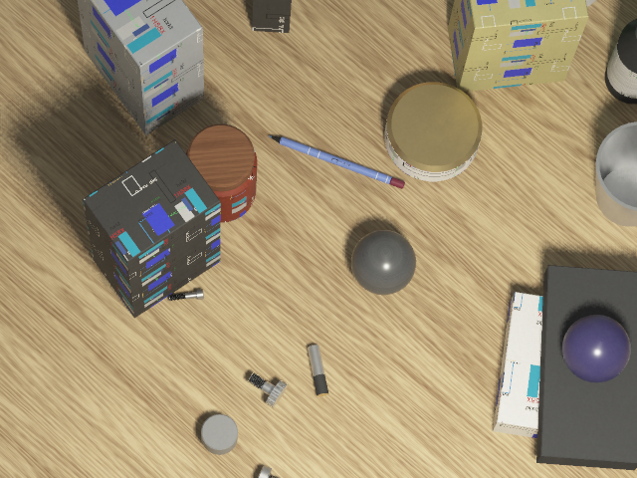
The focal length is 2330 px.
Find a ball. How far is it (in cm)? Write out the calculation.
Position in the image: (596, 349)
Edge pixels: (562, 348), (630, 348)
Apparent size = 630 - 562 = 68 px
Real size ~ 5.6 cm
Distance from the camera = focal length * real size / apparent size = 2330 * 5.6 / 68 = 191.9 cm
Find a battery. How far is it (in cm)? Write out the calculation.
Position in the image: (318, 370)
Edge pixels: (312, 344), (323, 395)
Apparent size = sqrt((323 - 312)**2 + (395 - 344)**2) = 52 px
Real size ~ 4.5 cm
Distance from the camera = focal length * real size / apparent size = 2330 * 4.5 / 52 = 201.6 cm
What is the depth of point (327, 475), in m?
1.994
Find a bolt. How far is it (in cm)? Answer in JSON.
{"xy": [269, 388], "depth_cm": 199.8}
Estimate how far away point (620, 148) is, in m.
2.050
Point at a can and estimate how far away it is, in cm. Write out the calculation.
Position in the image: (433, 131)
Edge pixels: (417, 179), (448, 85)
Apparent size = sqrt((448 - 417)**2 + (179 - 85)**2) = 99 px
Real size ~ 8.8 cm
Distance from the camera = focal length * real size / apparent size = 2330 * 8.8 / 99 = 207.1 cm
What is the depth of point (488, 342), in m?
2.036
